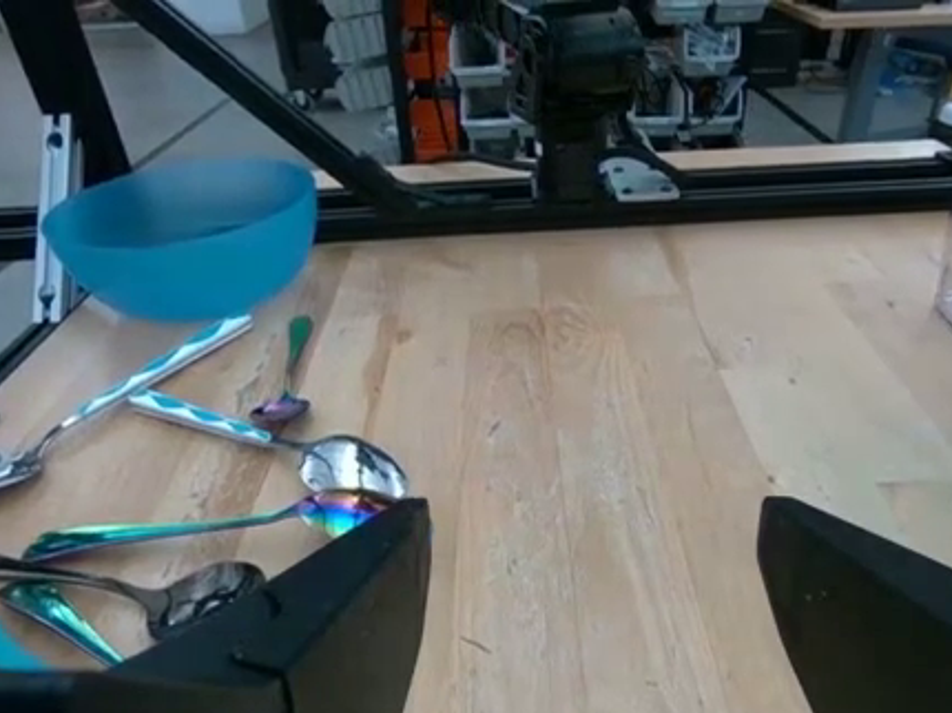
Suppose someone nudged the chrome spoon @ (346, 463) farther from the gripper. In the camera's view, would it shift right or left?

left

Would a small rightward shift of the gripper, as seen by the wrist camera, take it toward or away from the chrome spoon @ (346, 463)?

away from

